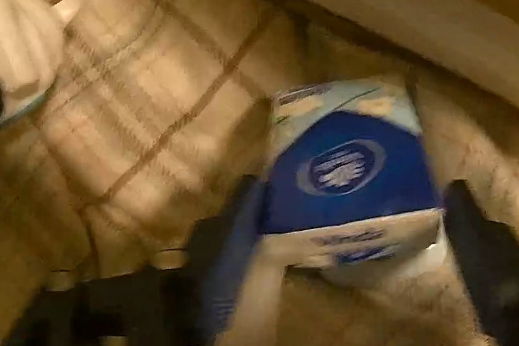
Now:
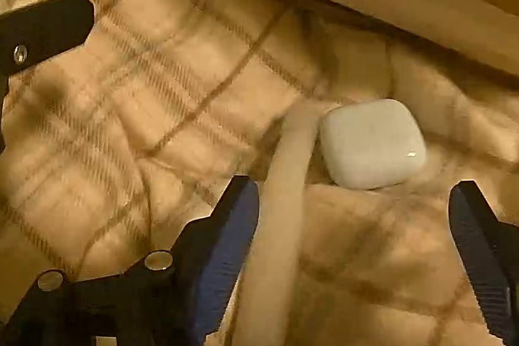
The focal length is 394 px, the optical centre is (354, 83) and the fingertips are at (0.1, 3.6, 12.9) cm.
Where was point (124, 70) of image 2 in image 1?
[64, 96]
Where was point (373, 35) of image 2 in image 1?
[391, 61]
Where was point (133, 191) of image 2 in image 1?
[79, 260]
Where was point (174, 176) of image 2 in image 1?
[126, 236]
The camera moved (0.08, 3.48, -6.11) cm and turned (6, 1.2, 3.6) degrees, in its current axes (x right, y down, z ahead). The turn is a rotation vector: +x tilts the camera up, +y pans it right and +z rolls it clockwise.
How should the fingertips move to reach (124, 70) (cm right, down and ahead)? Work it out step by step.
Same point in image 1: (64, 96)
Lens distortion: too large to triangulate
Depth by eye ≈ 19.6 cm
Right of the camera ≈ -13.0 cm
Down from the camera ≈ -0.7 cm
Offset = (right, down, depth) - fingertips = (-13.0, -0.7, 19.6) - (0.1, 3.6, 12.9) = (-13.1, -4.3, 6.7) cm
Between the fingers? no
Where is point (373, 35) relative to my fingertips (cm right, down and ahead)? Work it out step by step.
Same point in image 1: (391, 61)
Lens distortion: small
Without the rotation = (391, 61) rotated by (-6, -1.2, -3.6) degrees = (383, 100)
Parallax in y = 100 - 35 = 65 px
Pixels from centre = 100 - 83 = 17 px
Depth = (focal length × move down - pixels from centre × move ahead) / parallax = (394 × 3.48 - 17 × (-6.11)) / 65 = (1371.12 - (-103.87)) / 65 = 1474.99 / 65 = 22.7 cm
Right of the camera = (x - centre x) × depth / focal length = (373 - 354) × 22.7 / 394 = 1.1 cm
Down from the camera = (y - centre y) × depth / focal length = (35 - 83) × 22.7 / 394 = -2.8 cm
Offset = (right, down, depth) - fingertips = (1.1, -2.8, 22.7) - (0.1, 3.6, 12.9) = (1.0, -6.4, 9.8) cm
Between the fingers? no
